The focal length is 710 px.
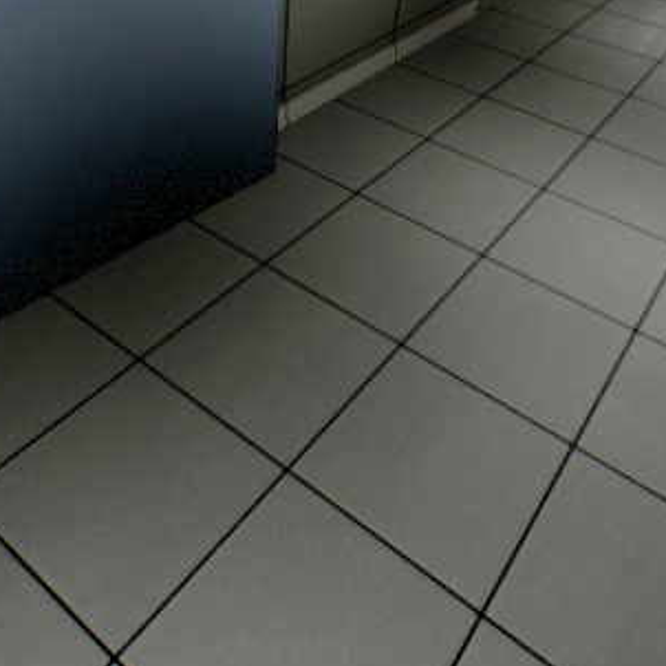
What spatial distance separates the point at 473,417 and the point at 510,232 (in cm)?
80

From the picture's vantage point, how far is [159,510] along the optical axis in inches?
63.9

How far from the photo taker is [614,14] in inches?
152

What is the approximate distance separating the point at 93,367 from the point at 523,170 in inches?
67.7

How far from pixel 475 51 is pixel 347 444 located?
7.89 feet

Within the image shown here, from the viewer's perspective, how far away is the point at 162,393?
71.9 inches

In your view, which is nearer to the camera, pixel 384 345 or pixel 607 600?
pixel 607 600

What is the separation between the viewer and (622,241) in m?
2.40

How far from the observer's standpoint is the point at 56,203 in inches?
71.2

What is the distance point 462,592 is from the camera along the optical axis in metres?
1.57

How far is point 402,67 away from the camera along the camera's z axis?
125 inches

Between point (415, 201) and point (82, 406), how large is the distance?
1.30m

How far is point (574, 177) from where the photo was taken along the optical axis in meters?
2.65

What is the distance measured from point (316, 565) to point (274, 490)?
189 millimetres

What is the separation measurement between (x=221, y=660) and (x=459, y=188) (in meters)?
1.71

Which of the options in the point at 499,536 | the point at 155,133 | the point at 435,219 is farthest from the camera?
the point at 435,219

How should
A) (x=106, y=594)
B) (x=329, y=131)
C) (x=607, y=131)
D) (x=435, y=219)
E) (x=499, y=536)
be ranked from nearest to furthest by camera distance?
(x=106, y=594) < (x=499, y=536) < (x=435, y=219) < (x=329, y=131) < (x=607, y=131)

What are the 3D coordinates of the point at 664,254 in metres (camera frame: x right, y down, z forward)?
(1.11, -0.28, 2.37)

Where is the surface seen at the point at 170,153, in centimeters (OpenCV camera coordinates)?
(-48, -54, 201)

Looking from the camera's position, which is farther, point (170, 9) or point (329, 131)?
point (329, 131)

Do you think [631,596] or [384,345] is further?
[384,345]

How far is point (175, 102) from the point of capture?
6.27 ft

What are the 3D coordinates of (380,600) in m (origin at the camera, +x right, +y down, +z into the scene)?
(0.09, 0.52, 1.54)
